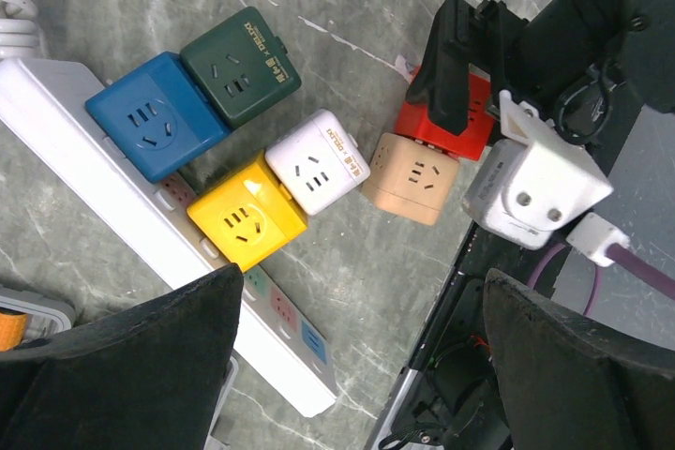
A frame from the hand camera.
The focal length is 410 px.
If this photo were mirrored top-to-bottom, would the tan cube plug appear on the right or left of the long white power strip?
right
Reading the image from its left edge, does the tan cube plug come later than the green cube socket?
yes
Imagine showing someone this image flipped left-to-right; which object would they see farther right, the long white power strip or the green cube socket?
the long white power strip
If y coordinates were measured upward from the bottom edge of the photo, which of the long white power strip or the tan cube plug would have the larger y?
the long white power strip
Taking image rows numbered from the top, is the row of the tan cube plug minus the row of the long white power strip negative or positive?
positive
